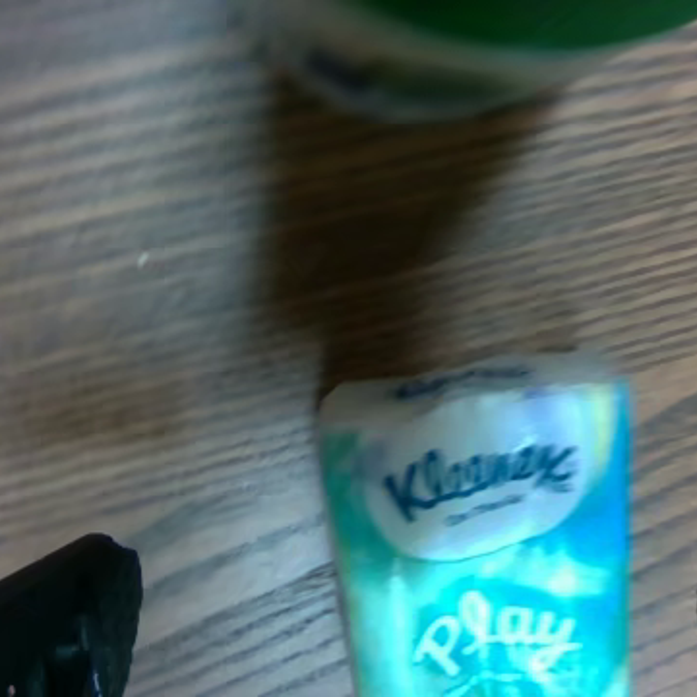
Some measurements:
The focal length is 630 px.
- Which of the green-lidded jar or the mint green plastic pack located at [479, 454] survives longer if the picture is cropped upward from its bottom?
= the green-lidded jar
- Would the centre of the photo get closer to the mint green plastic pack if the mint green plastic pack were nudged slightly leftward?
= yes
